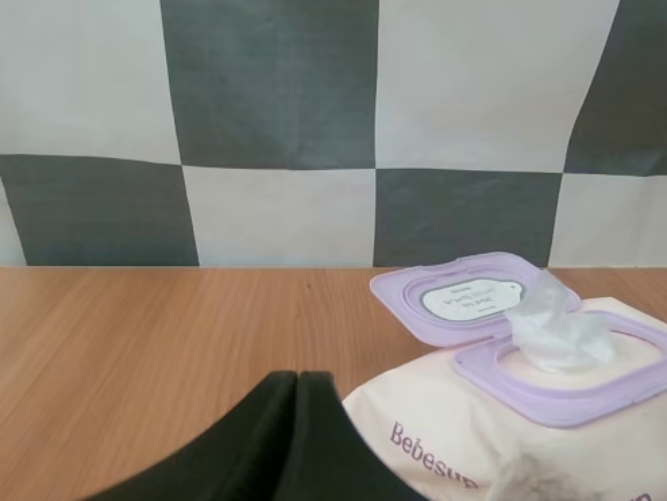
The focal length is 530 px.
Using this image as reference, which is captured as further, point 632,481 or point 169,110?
point 169,110

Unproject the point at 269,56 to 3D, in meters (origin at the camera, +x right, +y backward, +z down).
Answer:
(-0.046, -0.380, -0.140)

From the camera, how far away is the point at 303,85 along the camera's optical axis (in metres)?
0.389

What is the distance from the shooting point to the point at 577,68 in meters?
0.361

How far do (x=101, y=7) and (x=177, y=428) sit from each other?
28.5 cm

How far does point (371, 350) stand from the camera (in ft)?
1.166

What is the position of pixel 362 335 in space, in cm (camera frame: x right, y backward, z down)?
(2.1, -37.1, 6.0)

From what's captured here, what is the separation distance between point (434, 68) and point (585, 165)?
0.487 ft

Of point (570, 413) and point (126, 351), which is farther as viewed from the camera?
point (126, 351)

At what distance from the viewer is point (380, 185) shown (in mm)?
426

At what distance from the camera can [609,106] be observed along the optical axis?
0.378 meters

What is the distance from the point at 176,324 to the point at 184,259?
87mm

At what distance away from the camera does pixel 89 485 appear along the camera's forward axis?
26.8cm

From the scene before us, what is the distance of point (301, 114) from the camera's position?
39.8cm

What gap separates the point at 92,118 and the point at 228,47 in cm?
12.0

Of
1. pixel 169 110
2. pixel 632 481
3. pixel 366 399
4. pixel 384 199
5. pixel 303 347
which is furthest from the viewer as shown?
pixel 384 199

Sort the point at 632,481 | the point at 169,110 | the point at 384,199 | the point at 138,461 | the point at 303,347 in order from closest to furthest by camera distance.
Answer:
the point at 632,481
the point at 138,461
the point at 303,347
the point at 169,110
the point at 384,199

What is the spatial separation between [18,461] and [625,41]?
44.7 centimetres

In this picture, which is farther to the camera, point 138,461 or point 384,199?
point 384,199

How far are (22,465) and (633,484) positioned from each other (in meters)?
0.291

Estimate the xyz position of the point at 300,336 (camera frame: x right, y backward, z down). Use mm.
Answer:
(-23, -371, 61)

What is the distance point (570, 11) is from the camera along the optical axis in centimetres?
33.6

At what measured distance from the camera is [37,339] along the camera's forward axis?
0.374m
